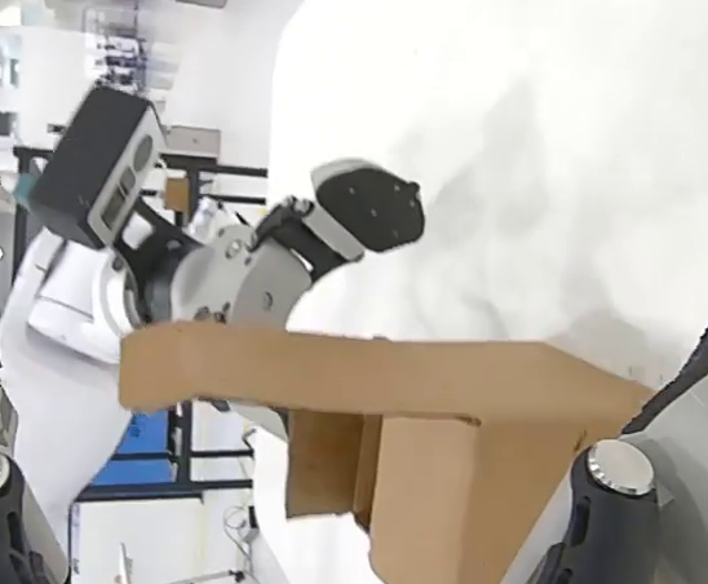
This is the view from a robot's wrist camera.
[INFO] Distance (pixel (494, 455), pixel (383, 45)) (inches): 14
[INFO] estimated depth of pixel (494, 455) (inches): 7
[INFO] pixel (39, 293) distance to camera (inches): 15
